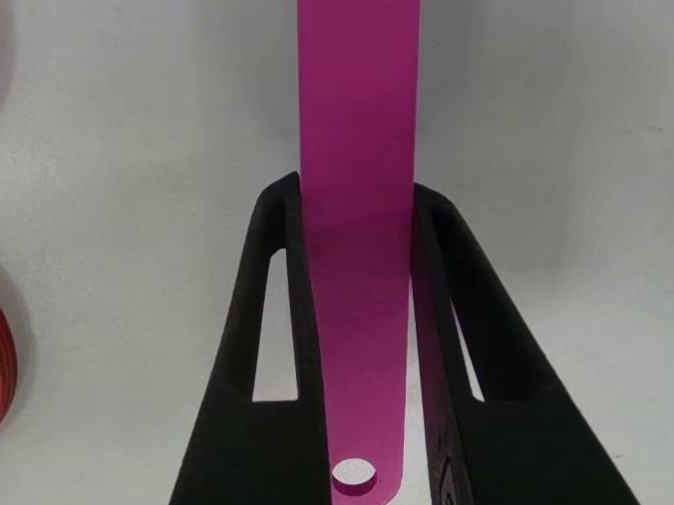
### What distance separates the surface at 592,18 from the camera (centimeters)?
12.3 centimeters

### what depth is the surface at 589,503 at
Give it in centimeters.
6.9 centimeters

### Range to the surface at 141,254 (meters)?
0.140 meters

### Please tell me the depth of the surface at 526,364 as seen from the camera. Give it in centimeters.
8.7 centimeters

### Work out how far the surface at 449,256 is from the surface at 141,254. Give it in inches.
2.7 inches

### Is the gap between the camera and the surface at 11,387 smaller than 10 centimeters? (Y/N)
N

